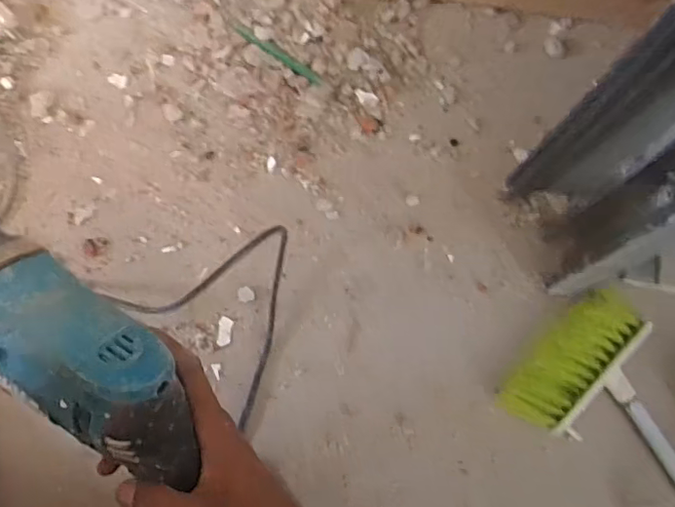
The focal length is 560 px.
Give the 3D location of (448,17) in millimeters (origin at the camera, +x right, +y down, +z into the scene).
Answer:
(128, -285, 719)

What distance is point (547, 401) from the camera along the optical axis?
24.73 inches

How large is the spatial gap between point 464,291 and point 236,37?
1.307 ft

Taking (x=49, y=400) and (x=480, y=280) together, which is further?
(x=480, y=280)

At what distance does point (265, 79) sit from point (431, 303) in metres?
0.320

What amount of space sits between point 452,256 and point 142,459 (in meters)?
0.452

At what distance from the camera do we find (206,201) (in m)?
0.644

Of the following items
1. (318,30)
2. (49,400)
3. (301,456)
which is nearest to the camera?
(49,400)

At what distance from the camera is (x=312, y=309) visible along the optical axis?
0.635m

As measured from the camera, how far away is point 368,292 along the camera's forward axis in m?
0.647

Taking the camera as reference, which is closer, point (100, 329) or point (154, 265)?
point (100, 329)

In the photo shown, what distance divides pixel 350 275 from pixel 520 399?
0.224m

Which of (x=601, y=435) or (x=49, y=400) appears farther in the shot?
(x=601, y=435)

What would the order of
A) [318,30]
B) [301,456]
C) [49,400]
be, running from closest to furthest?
[49,400] < [301,456] < [318,30]

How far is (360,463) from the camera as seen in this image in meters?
0.616

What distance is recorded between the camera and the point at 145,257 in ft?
2.057

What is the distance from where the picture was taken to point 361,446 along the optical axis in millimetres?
619

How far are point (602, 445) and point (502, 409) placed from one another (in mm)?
106

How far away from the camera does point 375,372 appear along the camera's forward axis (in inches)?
24.96

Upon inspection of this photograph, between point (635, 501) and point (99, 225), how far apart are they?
2.146 feet

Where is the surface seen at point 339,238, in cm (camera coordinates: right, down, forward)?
(-0.1, -1.6, 65.2)

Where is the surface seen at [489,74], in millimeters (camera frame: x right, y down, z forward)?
(173, -210, 707)

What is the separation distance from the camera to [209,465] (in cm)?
31.8
